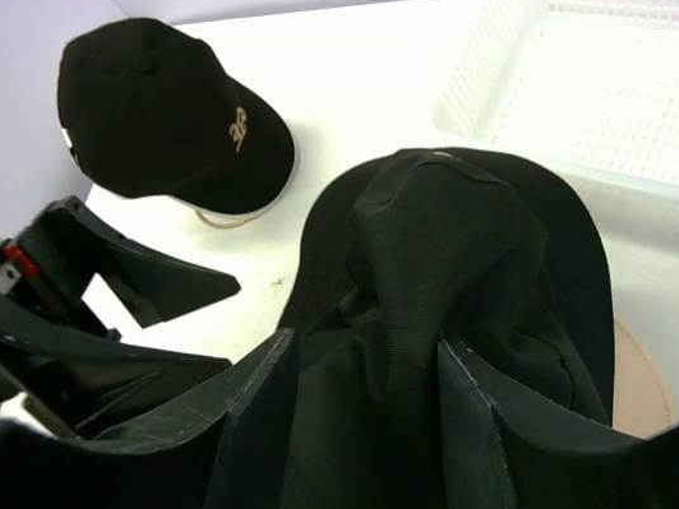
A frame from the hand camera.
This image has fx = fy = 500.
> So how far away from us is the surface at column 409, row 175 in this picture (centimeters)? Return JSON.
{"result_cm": 16.5}
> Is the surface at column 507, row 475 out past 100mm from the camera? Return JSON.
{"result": false}
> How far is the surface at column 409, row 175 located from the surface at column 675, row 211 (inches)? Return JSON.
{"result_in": 15.9}
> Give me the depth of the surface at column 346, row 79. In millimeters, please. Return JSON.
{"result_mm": 673}
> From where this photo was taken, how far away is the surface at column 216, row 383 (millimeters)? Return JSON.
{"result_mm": 101}
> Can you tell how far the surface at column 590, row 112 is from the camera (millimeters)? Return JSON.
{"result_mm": 510}
